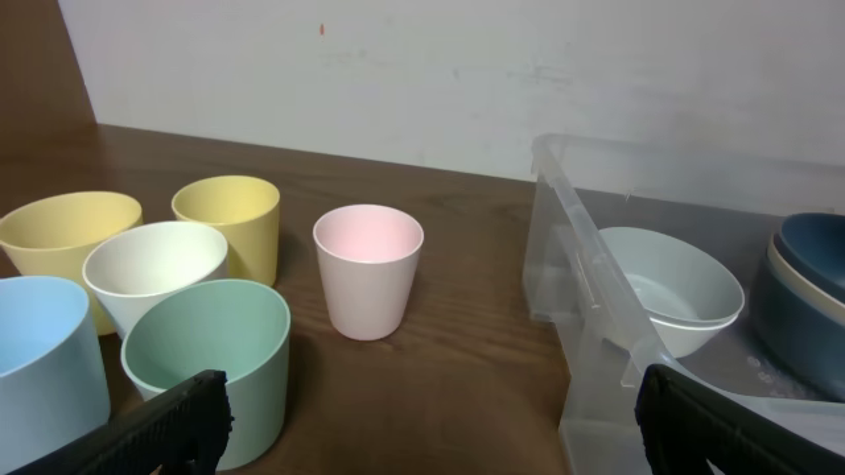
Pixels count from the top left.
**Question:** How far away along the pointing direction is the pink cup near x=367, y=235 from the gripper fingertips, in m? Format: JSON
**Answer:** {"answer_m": 0.237}

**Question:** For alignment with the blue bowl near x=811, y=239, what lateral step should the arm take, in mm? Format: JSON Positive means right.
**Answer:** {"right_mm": 298}

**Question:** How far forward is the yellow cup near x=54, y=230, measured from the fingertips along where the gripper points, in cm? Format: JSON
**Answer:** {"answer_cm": 20.3}

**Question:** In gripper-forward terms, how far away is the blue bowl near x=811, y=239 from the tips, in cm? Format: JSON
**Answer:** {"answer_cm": 22.4}

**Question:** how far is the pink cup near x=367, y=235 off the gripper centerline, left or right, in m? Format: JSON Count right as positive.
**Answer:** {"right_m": -0.046}

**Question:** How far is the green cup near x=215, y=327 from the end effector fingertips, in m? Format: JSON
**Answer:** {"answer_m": 0.202}

